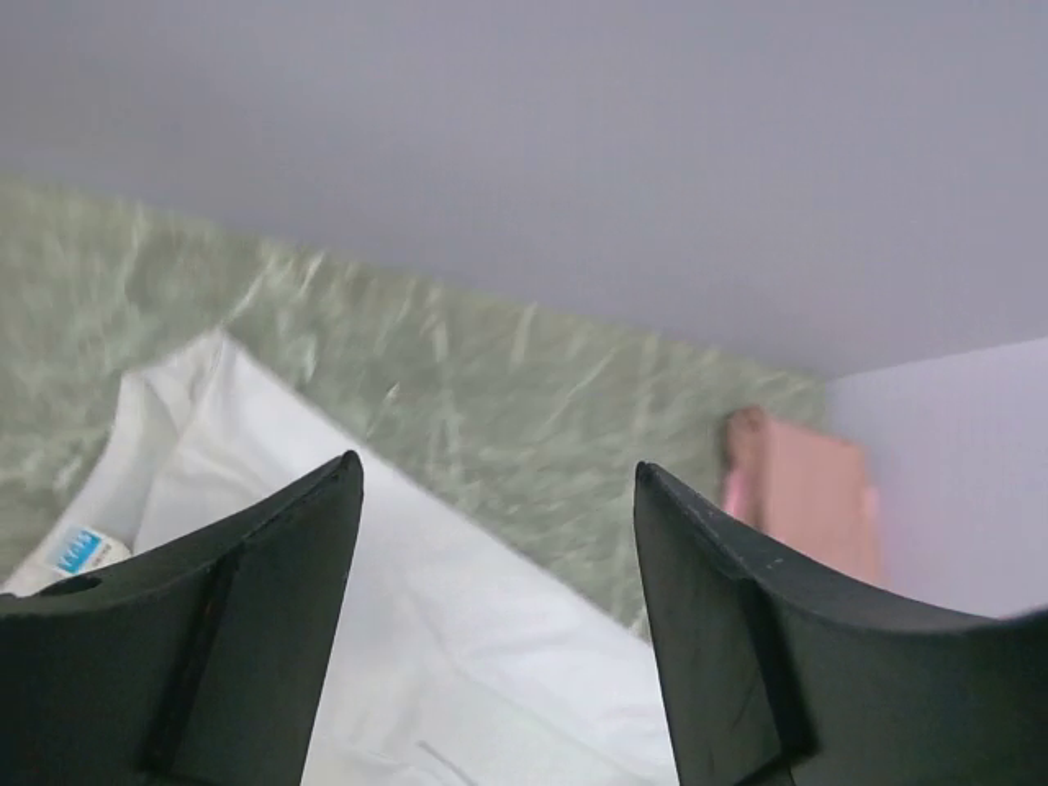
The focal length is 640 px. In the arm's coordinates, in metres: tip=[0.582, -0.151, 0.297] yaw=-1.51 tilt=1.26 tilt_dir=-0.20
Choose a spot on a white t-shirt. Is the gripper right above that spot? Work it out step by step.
White t-shirt: at (478, 675)
Where the gripper would land: (207, 532)
Error right in the picture ≈ 0.190 m
Error up in the picture ≈ -0.087 m
Picture right, in the arm's axes = (cos(yaw), sin(yaw)) = (cos(-1.51), sin(-1.51)) = (0.061, -0.998)
Picture up, in the arm's axes = (-sin(yaw), cos(yaw)) = (0.998, 0.061)
Move = error right * picture right + error up * picture up = 0.190 * (0.061, -0.998) + (-0.087) * (0.998, 0.061) = (-0.075, -0.195) m
Goal = tip + move = (0.582, -0.151) + (-0.075, -0.195) = (0.507, -0.346) m
Length of the move = sqrt((-0.075)^2 + (-0.195)^2) = 0.209 m
Lined up (within 0.02 m)? 0.209 >= 0.02, so no
